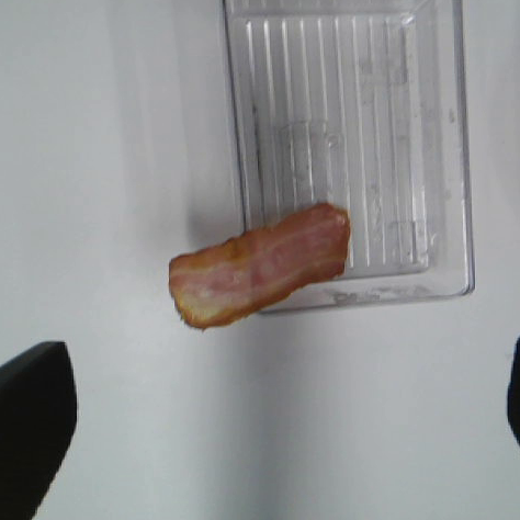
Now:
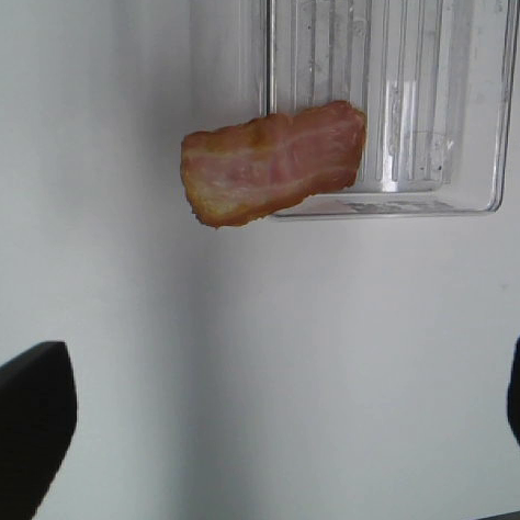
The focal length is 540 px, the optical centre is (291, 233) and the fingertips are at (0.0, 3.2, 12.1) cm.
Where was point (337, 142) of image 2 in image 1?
[321, 238]
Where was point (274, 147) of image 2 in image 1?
[254, 256]
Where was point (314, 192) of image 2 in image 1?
[303, 284]
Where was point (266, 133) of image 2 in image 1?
[244, 247]
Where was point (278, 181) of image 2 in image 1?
[260, 283]
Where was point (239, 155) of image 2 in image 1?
[220, 268]
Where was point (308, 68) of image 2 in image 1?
[292, 179]
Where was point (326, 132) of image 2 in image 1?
[309, 232]
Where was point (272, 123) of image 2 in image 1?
[249, 237]
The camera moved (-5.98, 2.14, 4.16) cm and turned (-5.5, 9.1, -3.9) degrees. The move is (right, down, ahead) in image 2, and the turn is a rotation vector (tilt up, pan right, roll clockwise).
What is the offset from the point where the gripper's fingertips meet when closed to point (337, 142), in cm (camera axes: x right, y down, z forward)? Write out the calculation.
Match in image 1: (321, 238)
Lens distortion: small
With the camera's turn undone = (321, 238) rotated by (5.5, -9.1, 3.9) degrees = (236, 185)
Disparity in x = 236 - 337 = -101 px
Pixels from centre = 236 - 291 = -55 px
Depth = (focal length * move right - pixels from centre * move ahead) / disparity = (540 * (-5.98) - (-55) * 4.16) / (-101) = (-3229.2 - (-228.8)) / (-101) = -3000.4 / (-101) = 29.7 cm
Right of the camera = (x - centre x) * depth / focal length = (337 - 291) * 29.7 / 540 = 2.5 cm
Down from the camera = (y - centre y) * depth / focal length = (142 - 233) * 29.7 / 540 = -5.0 cm
Offset = (right, down, depth) - fingertips = (2.5, -5.0, 29.7) - (0.0, 3.2, 12.1) = (2.5, -8.2, 17.6) cm
Between the fingers? no
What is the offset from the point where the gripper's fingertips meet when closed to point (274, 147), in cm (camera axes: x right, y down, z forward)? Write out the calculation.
Match in image 1: (254, 256)
Lens distortion: small
With the camera's turn undone = (254, 256) rotated by (5.5, -9.1, 3.9) degrees = (166, 198)
Disparity in x = 166 - 274 = -108 px
Pixels from centre = 166 - 291 = -125 px
Depth = (focal length * move right - pixels from centre * move ahead) / disparity = (540 * (-5.98) - (-125) * 4.16) / (-108) = (-3229.2 - (-520)) / (-108) = -2709.2 / (-108) = 25.1 cm
Right of the camera = (x - centre x) * depth / focal length = (274 - 291) * 25.1 / 540 = -0.8 cm
Down from the camera = (y - centre y) * depth / focal length = (147 - 233) * 25.1 / 540 = -4.0 cm
Offset = (right, down, depth) - fingertips = (-0.8, -4.0, 25.1) - (0.0, 3.2, 12.1) = (-0.8, -7.2, 13.0) cm
Between the fingers? no
